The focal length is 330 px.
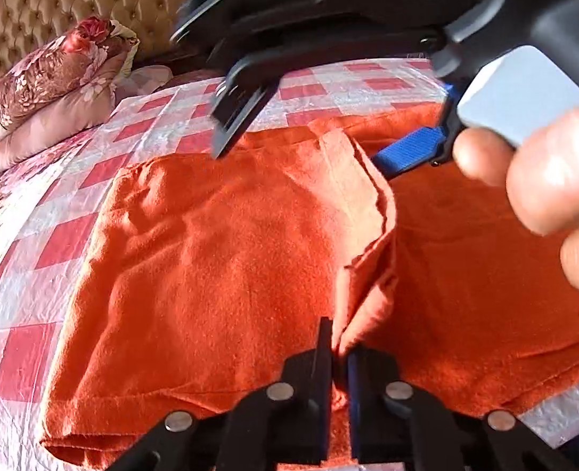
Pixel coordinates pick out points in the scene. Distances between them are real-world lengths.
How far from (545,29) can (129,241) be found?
21.4 centimetres

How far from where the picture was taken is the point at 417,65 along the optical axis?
48.7 cm

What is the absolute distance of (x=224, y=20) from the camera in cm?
7.9

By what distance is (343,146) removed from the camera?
0.663 feet

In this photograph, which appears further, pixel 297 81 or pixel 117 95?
pixel 117 95

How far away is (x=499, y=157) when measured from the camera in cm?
7.5

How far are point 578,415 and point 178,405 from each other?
0.550 feet

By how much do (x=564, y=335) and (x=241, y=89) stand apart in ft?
0.549

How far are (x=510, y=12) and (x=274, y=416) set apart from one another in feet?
0.380

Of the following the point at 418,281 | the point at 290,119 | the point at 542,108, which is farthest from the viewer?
the point at 290,119

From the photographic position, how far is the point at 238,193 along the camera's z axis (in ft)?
0.668

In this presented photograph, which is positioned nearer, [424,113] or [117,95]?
[424,113]

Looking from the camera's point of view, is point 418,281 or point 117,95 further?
point 117,95

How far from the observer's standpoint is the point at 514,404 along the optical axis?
0.091 metres

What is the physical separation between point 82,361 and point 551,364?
209mm

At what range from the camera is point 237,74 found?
100 millimetres

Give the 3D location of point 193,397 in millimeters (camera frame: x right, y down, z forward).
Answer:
(-39, 61, 112)

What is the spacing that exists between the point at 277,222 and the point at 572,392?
0.567 ft

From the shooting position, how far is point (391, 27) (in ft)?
0.267

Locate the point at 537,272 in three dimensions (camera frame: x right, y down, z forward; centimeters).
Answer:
(12.3, 1.8, 12.9)

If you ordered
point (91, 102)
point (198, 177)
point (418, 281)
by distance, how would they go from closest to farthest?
point (418, 281) < point (198, 177) < point (91, 102)

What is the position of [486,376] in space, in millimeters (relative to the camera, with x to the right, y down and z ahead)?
(72, 53, 98)

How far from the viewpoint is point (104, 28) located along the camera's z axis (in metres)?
0.868
